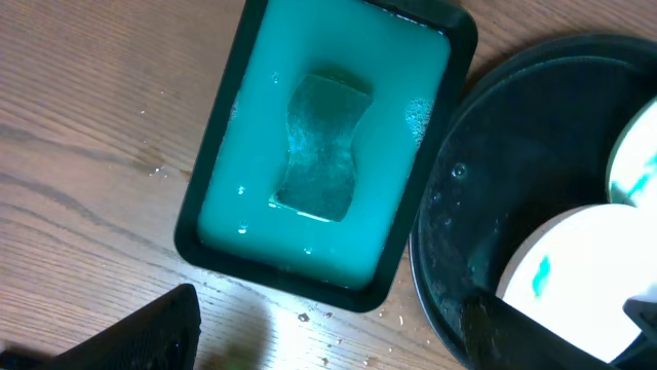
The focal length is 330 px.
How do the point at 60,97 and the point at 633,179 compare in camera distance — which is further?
the point at 633,179

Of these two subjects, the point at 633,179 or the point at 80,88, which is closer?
the point at 80,88

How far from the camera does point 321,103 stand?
28.1cm

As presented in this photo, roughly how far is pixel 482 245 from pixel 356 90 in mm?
195

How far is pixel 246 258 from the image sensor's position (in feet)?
1.01

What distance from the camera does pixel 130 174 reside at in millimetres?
298

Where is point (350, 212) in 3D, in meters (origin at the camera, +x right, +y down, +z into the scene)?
(0.018, 0.025, 0.311)

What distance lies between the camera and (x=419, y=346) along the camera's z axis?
1.111 feet

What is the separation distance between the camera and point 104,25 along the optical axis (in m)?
0.28

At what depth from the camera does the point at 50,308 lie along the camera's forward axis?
0.30 meters

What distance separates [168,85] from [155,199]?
0.337ft

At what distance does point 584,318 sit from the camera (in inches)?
13.25

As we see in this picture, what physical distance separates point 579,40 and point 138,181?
429 millimetres

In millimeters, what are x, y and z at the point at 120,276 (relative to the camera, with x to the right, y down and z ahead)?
(-195, 85, 306)

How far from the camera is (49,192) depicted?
0.29m

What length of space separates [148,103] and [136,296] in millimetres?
178

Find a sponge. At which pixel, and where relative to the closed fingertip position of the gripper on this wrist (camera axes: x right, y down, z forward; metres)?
(320, 144), offset (-0.007, -0.069, 0.188)
